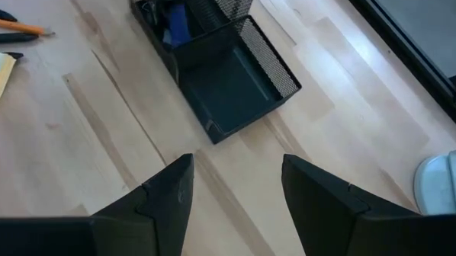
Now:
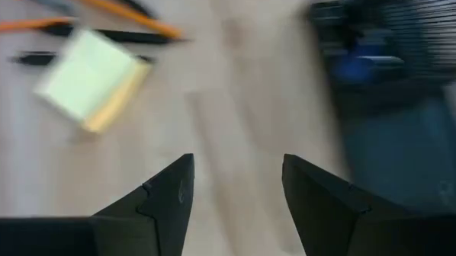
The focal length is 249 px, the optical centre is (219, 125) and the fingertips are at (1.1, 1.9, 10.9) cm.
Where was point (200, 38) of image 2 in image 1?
[58, 31]
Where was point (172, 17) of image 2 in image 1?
[27, 17]
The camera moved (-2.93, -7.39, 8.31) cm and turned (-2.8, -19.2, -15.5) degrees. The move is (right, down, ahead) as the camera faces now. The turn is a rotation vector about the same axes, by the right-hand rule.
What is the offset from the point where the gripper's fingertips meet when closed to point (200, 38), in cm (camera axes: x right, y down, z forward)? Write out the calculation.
Match in image 1: (58, 31)
Lens distortion: small
With the camera's turn undone = (58, 31) rotated by (2.8, 19.2, 15.5) degrees = (183, 4)
Shift in y = 4 − 38 = -34 px
Pixels from centre = 4 − 125 = -121 px
Depth = (focal length × move down − pixels from centre × move ahead) ÷ shift = (249 × (-7.39) − (-121) × 8.31) ÷ (-34) = (-1840.11 − (-1005.51)) ÷ (-34) = -834.6 ÷ (-34) = 24.5 cm
Right of the camera = (x − centre x) × depth ÷ focal length = (200 − 219) × 24.5 ÷ 249 = -1.9 cm
Down from the camera = (y − centre y) × depth ÷ focal length = (38 − 125) × 24.5 ÷ 249 = -8.6 cm
Offset = (right, down, depth) − fingertips = (-1.9, -8.6, 24.5) − (1.1, 1.9, 10.9) = (-3.0, -10.5, 13.6) cm
Is that point where the fingertips would close? no
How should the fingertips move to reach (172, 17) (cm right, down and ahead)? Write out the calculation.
Match in image 1: (27, 17)
Lens distortion: small
With the camera's turn undone = (27, 17) rotated by (2.8, 19.2, 15.5) degrees = (163, -11)
Shift in y = -11 − 17 = -28 px
Pixels from centre = -11 − 125 = -136 px
Depth = (focal length × move down − pixels from centre × move ahead) ÷ shift = (249 × (-7.39) − (-136) × 8.31) ÷ (-28) = (-1840.11 − (-1130.16)) ÷ (-28) = -709.95 ÷ (-28) = 25.4 cm
Right of the camera = (x − centre x) × depth ÷ focal length = (172 − 219) × 25.4 ÷ 249 = -4.8 cm
Down from the camera = (y − centre y) × depth ÷ focal length = (17 − 125) × 25.4 ÷ 249 = -11.0 cm
Offset = (right, down, depth) − fingertips = (-4.8, -11.0, 25.4) − (1.1, 1.9, 10.9) = (-5.9, -12.9, 14.5) cm
Is that point where the fingertips would close? no
